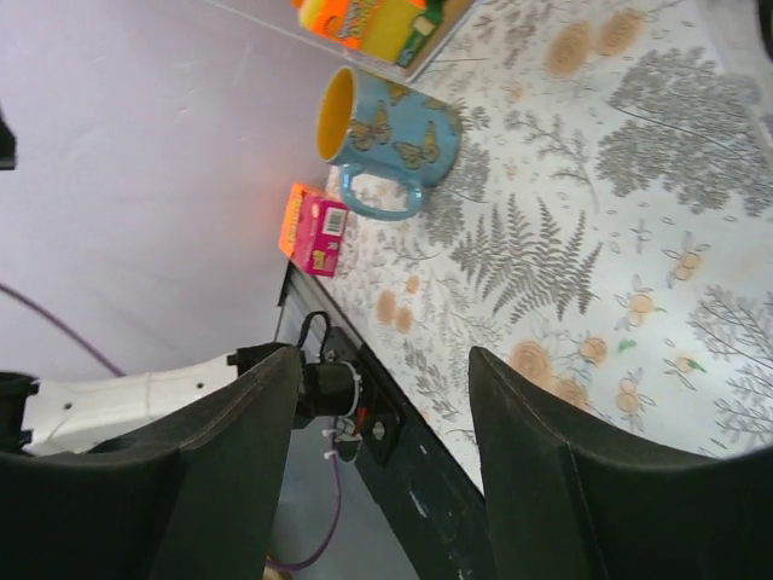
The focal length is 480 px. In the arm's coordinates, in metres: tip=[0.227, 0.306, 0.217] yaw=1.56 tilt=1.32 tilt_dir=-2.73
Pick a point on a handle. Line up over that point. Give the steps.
Handle: pixel (350, 169)
Going straight down, the gripper lands at: (704, 372)
Gap right in the picture ≈ -0.221 m
Gap up in the picture ≈ 0.185 m
Picture right, in the arm's axes = (cos(yaw), sin(yaw)) = (cos(1.56), sin(1.56)) = (0.011, 1.000)
Picture up, in the arm's axes = (-sin(yaw), cos(yaw)) = (-1.000, 0.011)
Move = gap right * picture right + gap up * picture up = -0.221 * (0.011, 1.000) + 0.185 * (-1.000, 0.011) = (-0.187, -0.219) m
New position = tip + move = (0.227, 0.306) + (-0.187, -0.219) = (0.040, 0.087) m
Distance to move = sqrt((-0.187)^2 + (-0.219)^2) = 0.288 m
Lined up before moving (within 0.02 m)? 0.288 >= 0.02, so no
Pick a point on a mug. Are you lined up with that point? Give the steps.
Mug: pixel (379, 127)
Going straight down, the gripper lands at: (704, 372)
Gap right in the picture ≈ -0.185 m
Gap up in the picture ≈ 0.210 m
Picture right, in the arm's axes = (cos(yaw), sin(yaw)) = (cos(1.56), sin(1.56)) = (0.011, 1.000)
Picture up, in the arm's axes = (-sin(yaw), cos(yaw)) = (-1.000, 0.011)
Move = gap right * picture right + gap up * picture up = -0.185 * (0.011, 1.000) + 0.210 * (-1.000, 0.011) = (-0.212, -0.183) m
New position = tip + move = (0.227, 0.306) + (-0.212, -0.183) = (0.015, 0.123) m
Distance to move = sqrt((-0.212)^2 + (-0.183)^2) = 0.280 m
Lined up (within 0.02 m)? 0.280 >= 0.02, so no
